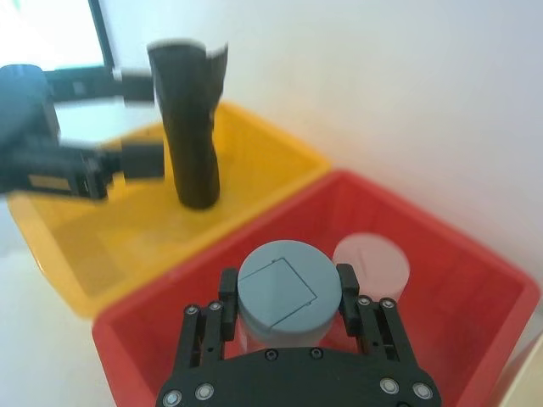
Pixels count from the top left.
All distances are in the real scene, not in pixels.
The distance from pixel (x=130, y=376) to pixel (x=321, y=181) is twenty centimetres.
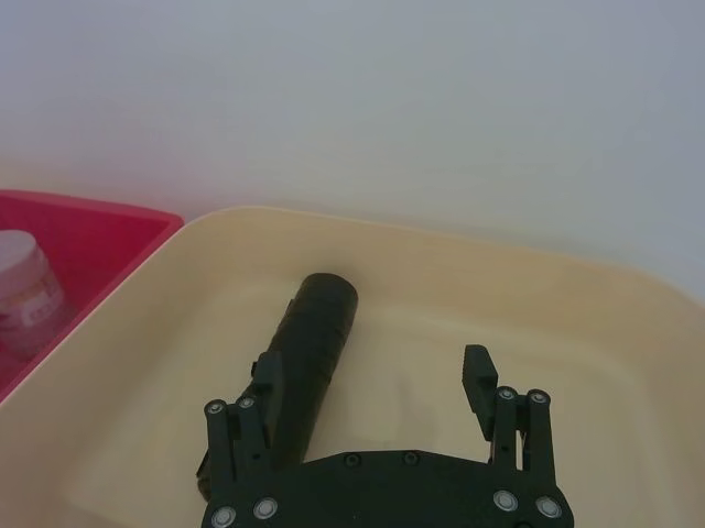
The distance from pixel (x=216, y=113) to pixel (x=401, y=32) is sixteen centimetres.
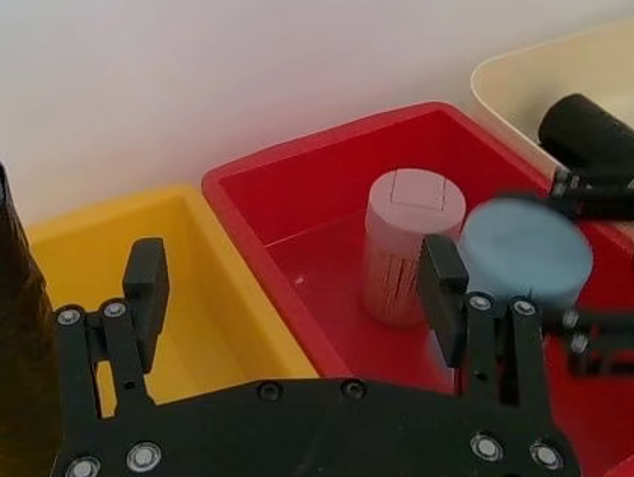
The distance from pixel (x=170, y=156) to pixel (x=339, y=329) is fifteen centimetres.
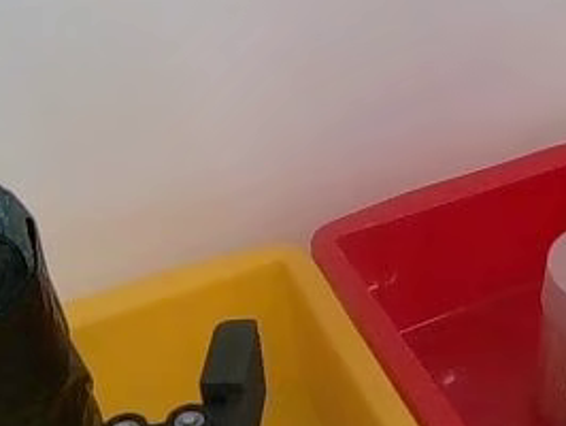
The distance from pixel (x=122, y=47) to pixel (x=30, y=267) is fifteen centimetres.
